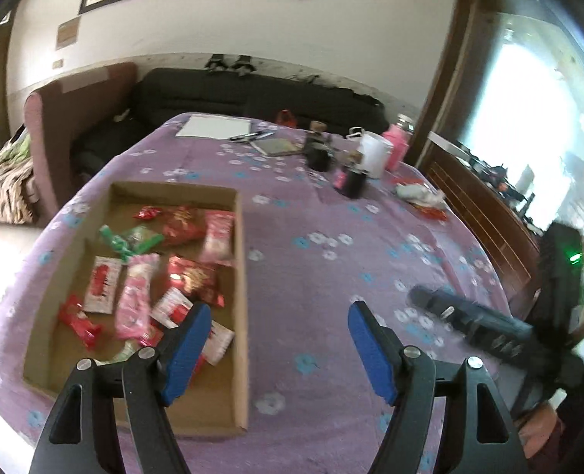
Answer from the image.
Q1. What is the distance between the camera and pixel x=158, y=249? Report lengths in cm.
A1. I'd say 25.2 cm.

Q2. What distance separates pixel x=139, y=129 from the camera? Report lengths in cm.
A2. About 117.4 cm.

Q3. Of the two, pixel x=440, y=271 and pixel x=235, y=69, which is closest to the camera?
A3. The closer one is pixel x=440, y=271.

Q4. What's the length of the vector from pixel x=407, y=240 to pixel x=235, y=69? Report lengths in cm.
A4. Best guess: 155.6 cm.

